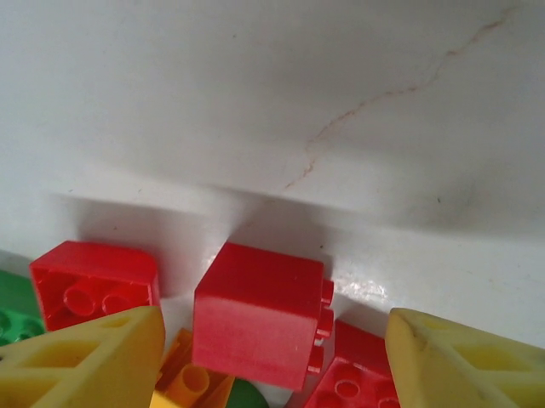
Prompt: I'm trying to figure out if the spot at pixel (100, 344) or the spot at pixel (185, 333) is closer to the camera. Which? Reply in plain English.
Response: The spot at pixel (100, 344), it seems.

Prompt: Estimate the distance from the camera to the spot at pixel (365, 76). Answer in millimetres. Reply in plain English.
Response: Around 99 millimetres.

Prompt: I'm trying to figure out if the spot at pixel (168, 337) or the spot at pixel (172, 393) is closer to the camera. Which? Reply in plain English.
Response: The spot at pixel (172, 393) is the nearer one.

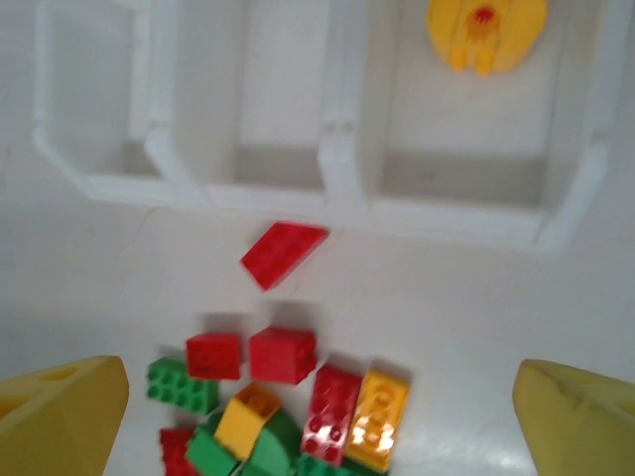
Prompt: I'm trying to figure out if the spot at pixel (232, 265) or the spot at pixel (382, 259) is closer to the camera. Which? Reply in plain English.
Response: The spot at pixel (382, 259), it seems.

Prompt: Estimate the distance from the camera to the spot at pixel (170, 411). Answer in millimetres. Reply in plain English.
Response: Around 361 millimetres.

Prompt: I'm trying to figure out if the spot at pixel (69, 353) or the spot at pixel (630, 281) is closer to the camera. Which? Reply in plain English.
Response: The spot at pixel (630, 281) is the nearer one.

